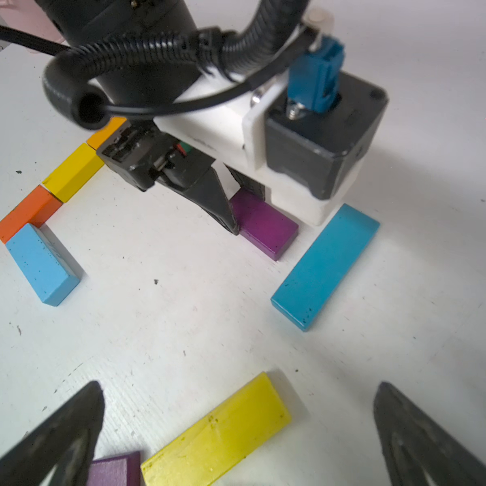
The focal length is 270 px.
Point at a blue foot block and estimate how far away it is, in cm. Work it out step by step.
Location: (312, 280)
Edges: (287, 316), (360, 212)
Size in pixels = sqrt((360 - 287)^2 + (316 - 212)^2) = 127 px
Physical size ≈ 9.0 cm
Depth = focal length * physical size / size in pixels = 270 * 9.0 / 127 = 19.1 cm
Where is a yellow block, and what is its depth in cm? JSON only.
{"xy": [212, 446], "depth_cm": 15.9}
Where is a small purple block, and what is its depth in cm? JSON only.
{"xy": [269, 228], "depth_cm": 21.2}
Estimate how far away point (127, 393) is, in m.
0.194
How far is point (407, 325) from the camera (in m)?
0.177
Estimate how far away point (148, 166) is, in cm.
13.5
